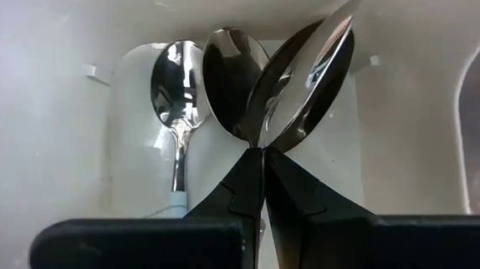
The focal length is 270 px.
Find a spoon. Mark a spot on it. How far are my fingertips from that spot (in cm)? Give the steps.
Where the fingertips would meet: at (266, 162), depth ≈ 10.9 cm
Spoon: at (236, 57), depth ≈ 11.5 cm
Forward = object depth − fingertip depth = 11.5 − 10.9 = 0.6 cm
Right of the fingertips ≈ -1.2 cm
Down from the fingertips ≈ -4.4 cm
Distance = √(forward² + right² + down²) = √(0.6² + (-1.2)² + (-4.4)²) = 4.6 cm
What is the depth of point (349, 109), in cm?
13.2
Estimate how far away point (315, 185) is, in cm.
7.2
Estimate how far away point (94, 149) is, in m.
0.12
